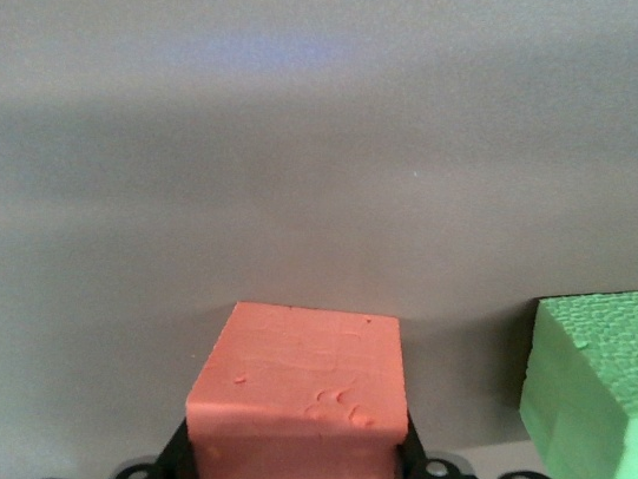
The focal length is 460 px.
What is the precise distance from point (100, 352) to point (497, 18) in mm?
190

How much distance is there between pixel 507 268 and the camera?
6.29 inches

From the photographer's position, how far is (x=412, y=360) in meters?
0.18

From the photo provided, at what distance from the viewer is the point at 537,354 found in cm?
16.5

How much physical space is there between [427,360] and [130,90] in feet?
0.47

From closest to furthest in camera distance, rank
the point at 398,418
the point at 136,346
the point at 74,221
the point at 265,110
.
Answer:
the point at 398,418, the point at 265,110, the point at 74,221, the point at 136,346

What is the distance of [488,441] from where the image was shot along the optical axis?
0.20m

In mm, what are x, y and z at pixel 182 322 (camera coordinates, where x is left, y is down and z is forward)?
(55, 33, 182)

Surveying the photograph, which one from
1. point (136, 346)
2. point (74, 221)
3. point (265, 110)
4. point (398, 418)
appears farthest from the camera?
point (136, 346)

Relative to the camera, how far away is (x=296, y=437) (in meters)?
0.12

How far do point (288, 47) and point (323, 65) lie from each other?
0.037ft

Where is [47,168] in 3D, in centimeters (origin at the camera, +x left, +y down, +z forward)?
(9.2, -2.4, 15.7)

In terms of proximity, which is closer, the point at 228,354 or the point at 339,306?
the point at 228,354

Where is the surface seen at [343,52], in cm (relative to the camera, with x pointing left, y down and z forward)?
(-0.7, -5.4, 13.4)

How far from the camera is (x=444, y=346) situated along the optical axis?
6.95 inches

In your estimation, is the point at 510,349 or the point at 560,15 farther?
the point at 510,349

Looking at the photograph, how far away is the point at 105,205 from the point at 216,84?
0.06 metres

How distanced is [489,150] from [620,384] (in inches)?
3.02

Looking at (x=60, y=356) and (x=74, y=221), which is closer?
(x=74, y=221)

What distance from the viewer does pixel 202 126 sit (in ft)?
0.48

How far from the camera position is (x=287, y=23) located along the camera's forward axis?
0.434 ft

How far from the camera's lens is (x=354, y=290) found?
169 mm

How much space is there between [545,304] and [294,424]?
100 mm
